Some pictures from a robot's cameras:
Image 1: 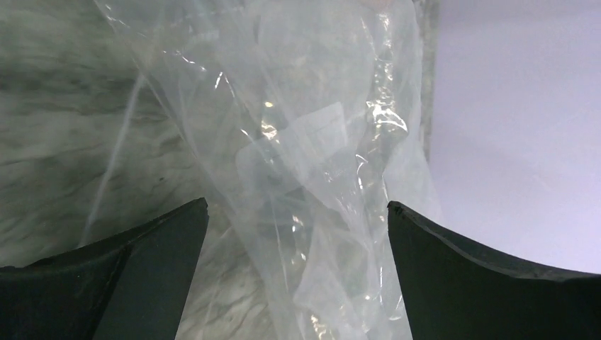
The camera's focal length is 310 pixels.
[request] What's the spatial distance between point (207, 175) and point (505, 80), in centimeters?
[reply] 40.8
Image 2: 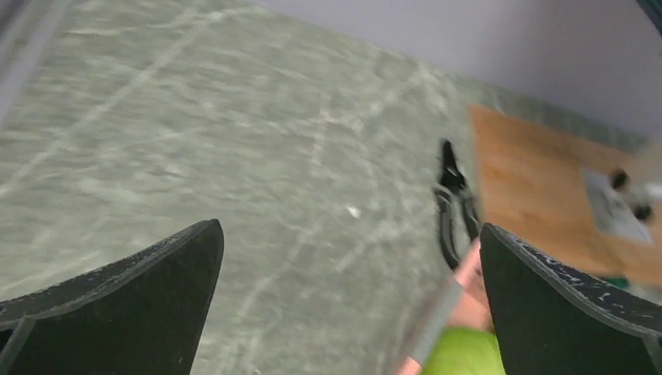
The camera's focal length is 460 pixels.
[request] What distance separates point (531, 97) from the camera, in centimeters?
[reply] 68.5
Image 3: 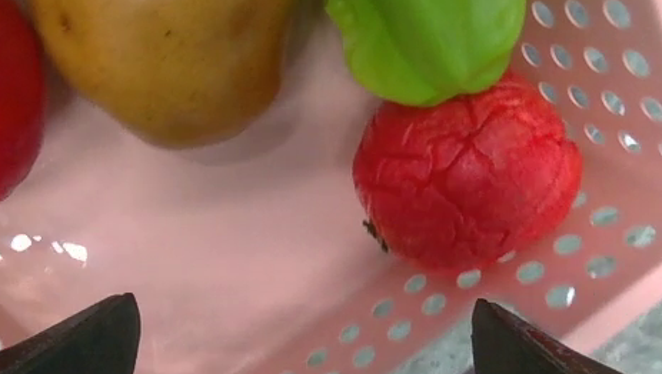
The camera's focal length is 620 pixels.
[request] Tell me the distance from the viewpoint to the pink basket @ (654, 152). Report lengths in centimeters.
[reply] 17.7
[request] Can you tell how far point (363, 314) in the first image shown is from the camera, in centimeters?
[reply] 32.9
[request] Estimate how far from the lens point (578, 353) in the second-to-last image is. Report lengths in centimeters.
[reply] 7.7
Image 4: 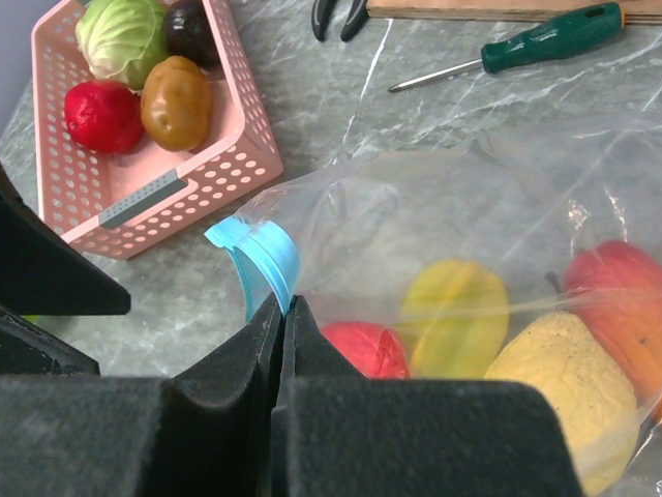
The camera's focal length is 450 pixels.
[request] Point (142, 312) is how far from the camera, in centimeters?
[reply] 40.9
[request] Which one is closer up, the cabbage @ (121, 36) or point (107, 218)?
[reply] point (107, 218)
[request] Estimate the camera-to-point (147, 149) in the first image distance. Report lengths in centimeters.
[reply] 13.8
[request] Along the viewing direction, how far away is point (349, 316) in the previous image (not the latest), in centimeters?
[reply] 22.6
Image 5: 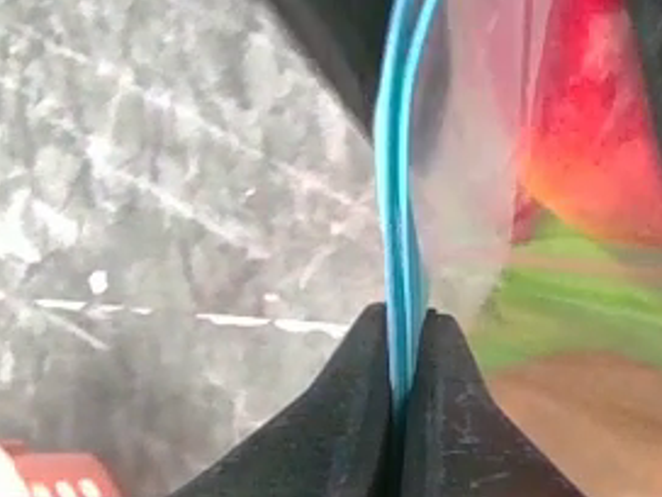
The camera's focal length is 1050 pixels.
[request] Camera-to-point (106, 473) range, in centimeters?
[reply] 35.3
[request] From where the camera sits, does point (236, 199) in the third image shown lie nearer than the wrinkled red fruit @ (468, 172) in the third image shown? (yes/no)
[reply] no
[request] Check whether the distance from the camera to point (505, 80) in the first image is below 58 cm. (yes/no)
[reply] yes
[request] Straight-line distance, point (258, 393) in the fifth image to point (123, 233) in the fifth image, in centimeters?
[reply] 7.3
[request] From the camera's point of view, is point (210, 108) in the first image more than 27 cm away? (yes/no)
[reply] no
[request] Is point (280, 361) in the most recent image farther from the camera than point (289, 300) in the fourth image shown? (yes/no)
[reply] yes
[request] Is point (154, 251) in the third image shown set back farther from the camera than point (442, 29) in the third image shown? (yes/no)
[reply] yes
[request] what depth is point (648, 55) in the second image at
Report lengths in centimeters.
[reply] 60.9
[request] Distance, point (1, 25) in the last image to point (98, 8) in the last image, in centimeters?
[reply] 3.7
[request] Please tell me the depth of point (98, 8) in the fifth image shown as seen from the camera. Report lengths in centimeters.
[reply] 38.3
